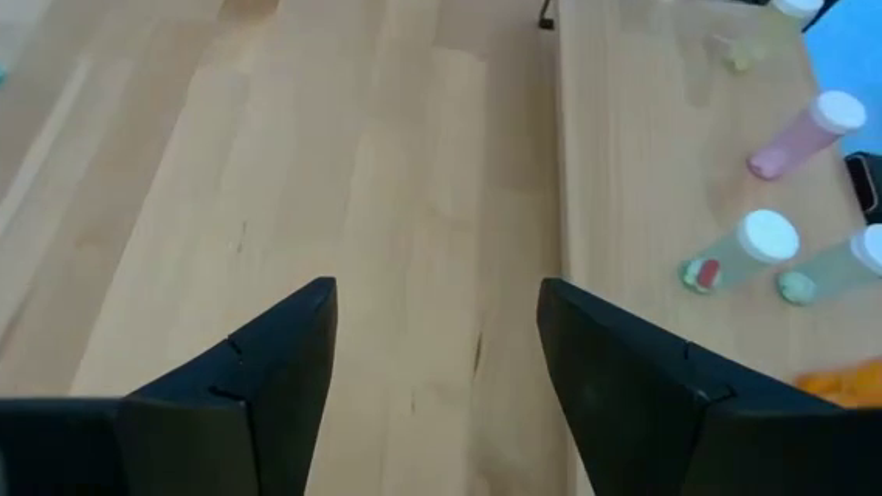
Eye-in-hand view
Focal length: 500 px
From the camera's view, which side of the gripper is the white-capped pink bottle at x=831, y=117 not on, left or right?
Left
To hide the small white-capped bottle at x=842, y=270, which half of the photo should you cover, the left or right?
Right
